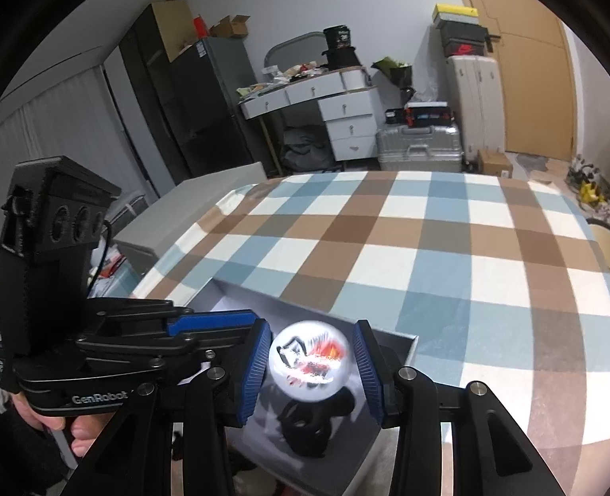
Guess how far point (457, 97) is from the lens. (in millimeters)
1027 millimeters
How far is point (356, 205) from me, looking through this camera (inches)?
14.6 inches
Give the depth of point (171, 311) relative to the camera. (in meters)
0.142 meters
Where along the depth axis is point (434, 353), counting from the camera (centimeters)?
15.8 centimeters
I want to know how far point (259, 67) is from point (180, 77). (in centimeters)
70.6 centimeters
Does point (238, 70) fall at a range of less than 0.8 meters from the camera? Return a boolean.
false
